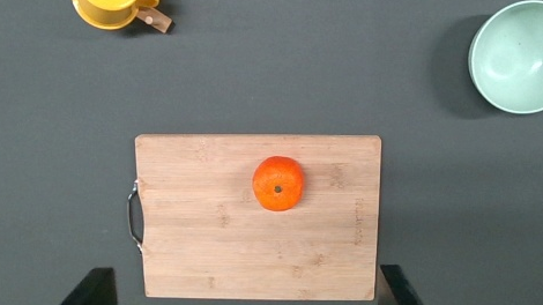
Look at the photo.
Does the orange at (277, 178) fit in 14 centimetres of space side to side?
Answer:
yes
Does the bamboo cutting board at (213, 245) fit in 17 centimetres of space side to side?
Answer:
no
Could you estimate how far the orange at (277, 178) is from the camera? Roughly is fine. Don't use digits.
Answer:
fifty-five centimetres
